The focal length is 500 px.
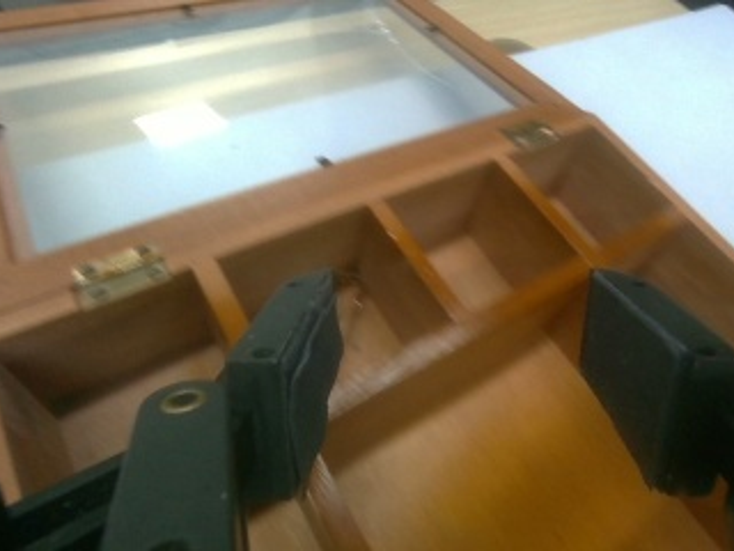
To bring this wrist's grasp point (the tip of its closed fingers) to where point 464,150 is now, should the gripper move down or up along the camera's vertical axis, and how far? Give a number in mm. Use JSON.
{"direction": "up", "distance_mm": 61}

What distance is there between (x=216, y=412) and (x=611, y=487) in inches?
7.09

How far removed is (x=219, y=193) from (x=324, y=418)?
0.572 feet

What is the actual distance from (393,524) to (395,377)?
0.061m

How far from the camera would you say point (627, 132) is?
1.025 feet

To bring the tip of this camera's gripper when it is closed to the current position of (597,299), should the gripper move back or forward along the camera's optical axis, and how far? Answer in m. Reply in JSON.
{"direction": "back", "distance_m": 0.021}

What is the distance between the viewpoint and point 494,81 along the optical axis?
10.16 inches

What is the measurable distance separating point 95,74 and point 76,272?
0.158m

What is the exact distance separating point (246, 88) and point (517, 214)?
0.551ft

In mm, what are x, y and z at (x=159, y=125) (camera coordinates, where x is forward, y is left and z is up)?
(257, 102, 75)

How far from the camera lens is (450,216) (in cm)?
22.6

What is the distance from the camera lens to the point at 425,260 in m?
0.175

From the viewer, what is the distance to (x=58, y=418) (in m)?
0.177

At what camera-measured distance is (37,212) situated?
0.726 ft

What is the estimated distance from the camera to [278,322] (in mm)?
84

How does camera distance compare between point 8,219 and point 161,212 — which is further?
point 161,212

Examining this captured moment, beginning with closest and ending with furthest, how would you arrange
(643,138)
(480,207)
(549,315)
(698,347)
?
(698,347), (549,315), (480,207), (643,138)

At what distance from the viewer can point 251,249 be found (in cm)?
17.0

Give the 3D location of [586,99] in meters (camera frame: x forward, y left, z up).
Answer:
(0.324, -0.149, 0.119)

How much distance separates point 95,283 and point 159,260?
0.019m

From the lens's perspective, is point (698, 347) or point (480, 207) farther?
point (480, 207)

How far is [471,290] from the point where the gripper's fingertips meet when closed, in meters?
0.122

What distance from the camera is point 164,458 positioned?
5.9 cm

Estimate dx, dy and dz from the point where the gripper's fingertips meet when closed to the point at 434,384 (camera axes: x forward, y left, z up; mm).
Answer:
(64, -4, -31)

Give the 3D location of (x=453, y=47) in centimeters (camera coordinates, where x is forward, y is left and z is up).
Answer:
(28.0, -4.9, 13.0)

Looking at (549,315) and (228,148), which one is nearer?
(549,315)

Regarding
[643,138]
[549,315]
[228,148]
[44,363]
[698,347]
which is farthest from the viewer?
[643,138]
